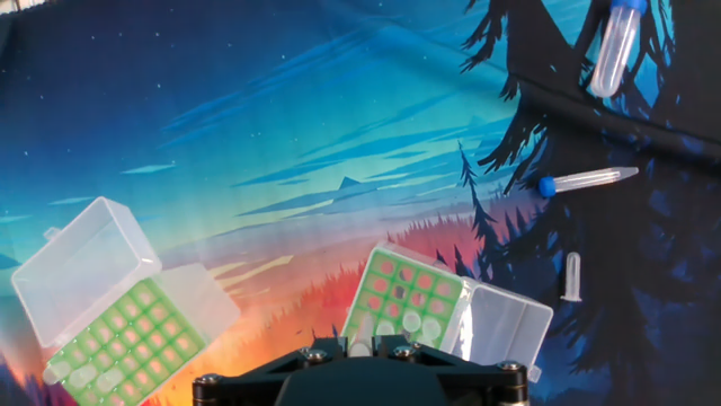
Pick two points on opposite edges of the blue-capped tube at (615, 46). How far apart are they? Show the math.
True size ~ 2.9 cm
Endpoints: (601, 43), (629, 50)
Apparent size = sqrt((629 - 601)**2 + (50 - 43)**2) = 29 px
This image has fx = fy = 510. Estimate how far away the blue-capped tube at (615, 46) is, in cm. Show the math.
Depth = focal length * true size / apparent size = 510 * 2.9 / 29 = 51.0 cm
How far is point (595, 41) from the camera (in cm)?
56.3
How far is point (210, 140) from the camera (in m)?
0.59
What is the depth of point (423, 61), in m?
0.57
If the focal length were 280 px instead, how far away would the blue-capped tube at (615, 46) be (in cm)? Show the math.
Depth = focal length * true size / apparent size = 280 * 2.9 / 29 = 28.0 cm
